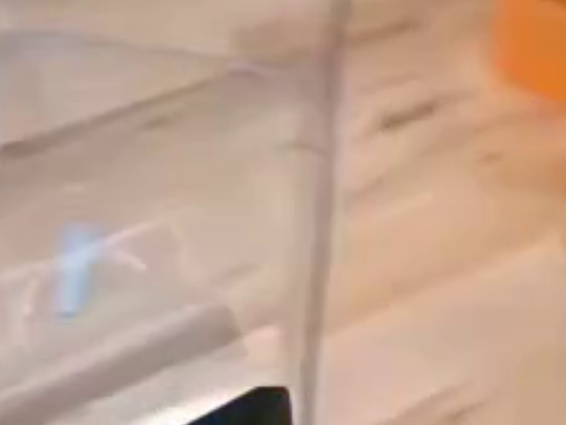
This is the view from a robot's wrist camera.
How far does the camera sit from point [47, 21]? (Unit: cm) 41.6 cm
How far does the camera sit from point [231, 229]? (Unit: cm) 37.1 cm
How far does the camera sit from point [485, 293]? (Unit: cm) 35.7 cm
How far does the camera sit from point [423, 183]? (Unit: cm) 38.2 cm
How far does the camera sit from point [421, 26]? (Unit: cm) 42.2 cm
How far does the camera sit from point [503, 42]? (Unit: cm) 40.3 cm
